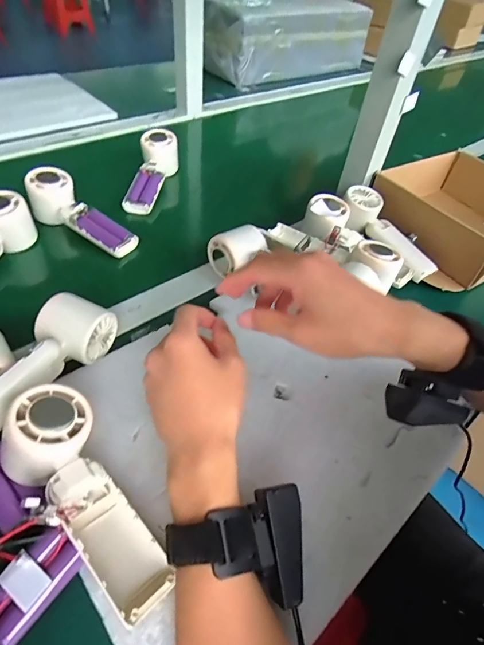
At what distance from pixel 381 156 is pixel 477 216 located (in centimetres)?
22.7

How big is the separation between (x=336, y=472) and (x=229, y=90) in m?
0.935

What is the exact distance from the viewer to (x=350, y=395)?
0.383 m

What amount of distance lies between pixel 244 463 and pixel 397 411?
13.0 centimetres

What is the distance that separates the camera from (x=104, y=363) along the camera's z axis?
1.231 ft

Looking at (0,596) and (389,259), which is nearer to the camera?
(0,596)

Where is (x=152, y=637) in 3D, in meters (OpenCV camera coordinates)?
(-0.057, 0.201, 0.247)

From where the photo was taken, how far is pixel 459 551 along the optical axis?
18.81 inches

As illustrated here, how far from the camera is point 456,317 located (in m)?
0.298

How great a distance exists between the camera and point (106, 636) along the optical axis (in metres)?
0.247

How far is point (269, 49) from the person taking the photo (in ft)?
3.101

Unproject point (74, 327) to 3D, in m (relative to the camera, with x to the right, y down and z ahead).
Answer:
(-0.154, 0.005, 0.356)

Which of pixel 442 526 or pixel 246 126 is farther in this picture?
pixel 246 126

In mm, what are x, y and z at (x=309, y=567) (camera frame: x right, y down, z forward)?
(49, 178, 280)

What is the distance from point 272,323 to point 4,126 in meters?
0.705

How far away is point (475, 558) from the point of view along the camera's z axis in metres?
0.475

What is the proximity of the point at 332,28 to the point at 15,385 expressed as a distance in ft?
4.031

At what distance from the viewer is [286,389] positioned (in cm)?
38.1

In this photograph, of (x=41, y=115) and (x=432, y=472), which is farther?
(x=41, y=115)

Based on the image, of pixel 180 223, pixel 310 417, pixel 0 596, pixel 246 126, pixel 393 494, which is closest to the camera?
pixel 0 596

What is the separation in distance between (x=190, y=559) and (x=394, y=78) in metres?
0.533

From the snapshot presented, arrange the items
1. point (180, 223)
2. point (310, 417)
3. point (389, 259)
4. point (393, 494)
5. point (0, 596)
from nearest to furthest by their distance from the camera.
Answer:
point (0, 596) → point (393, 494) → point (310, 417) → point (389, 259) → point (180, 223)

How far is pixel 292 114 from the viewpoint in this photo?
114.7 cm
